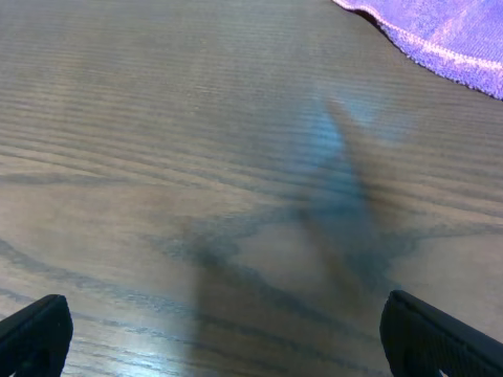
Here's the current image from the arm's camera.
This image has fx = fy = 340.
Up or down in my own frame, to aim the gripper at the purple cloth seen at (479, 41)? up
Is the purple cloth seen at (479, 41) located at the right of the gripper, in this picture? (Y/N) Y
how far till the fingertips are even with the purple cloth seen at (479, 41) 19.7 centimeters
